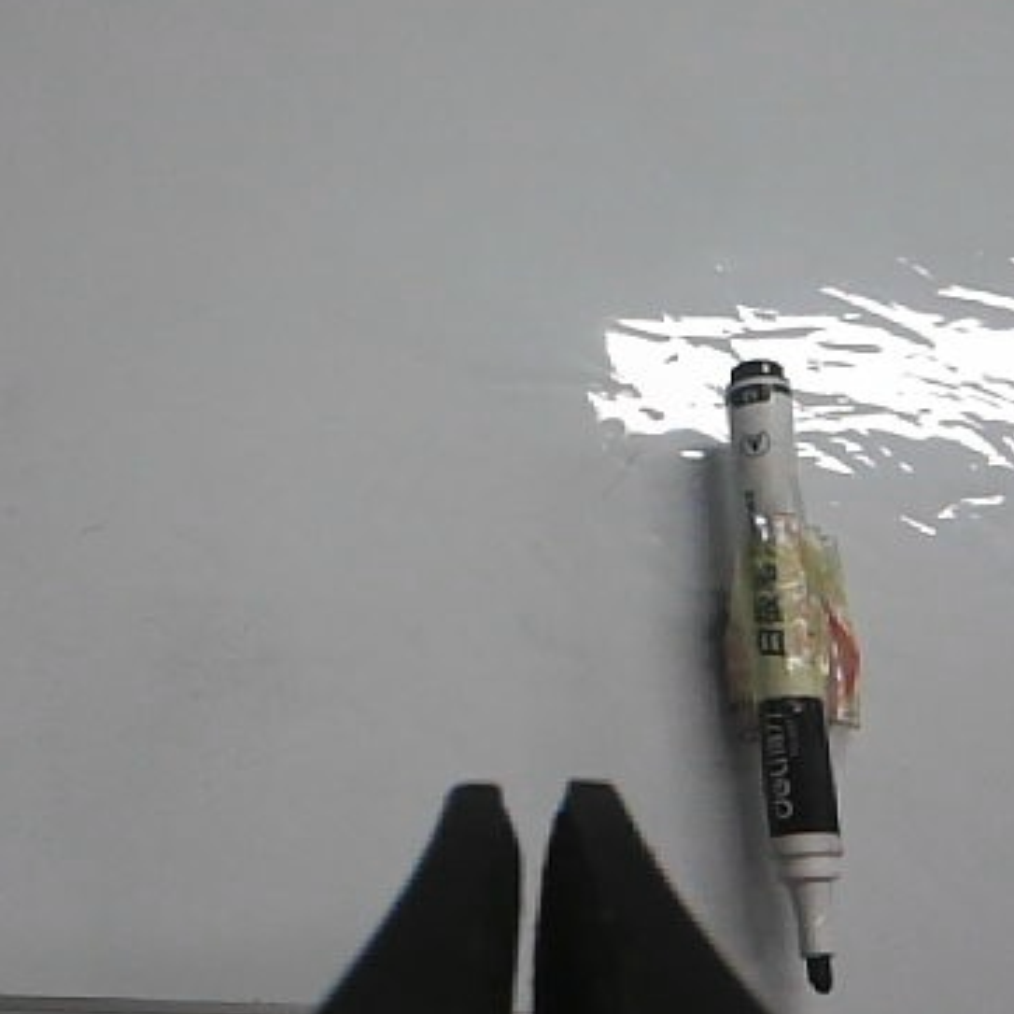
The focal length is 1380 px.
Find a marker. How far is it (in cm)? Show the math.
Location: (794, 656)
Endpoints: (789, 384), (795, 925)
Size in the image = √((795 − 789)² + (925 − 384)²) = 541 px
True size ≈ 11.8 cm
Distance = focal length × true size / size in the image = 1380 × 11.8 / 541 = 30.1 cm
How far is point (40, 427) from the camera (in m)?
0.333
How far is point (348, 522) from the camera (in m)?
0.327
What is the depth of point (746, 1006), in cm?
7.9
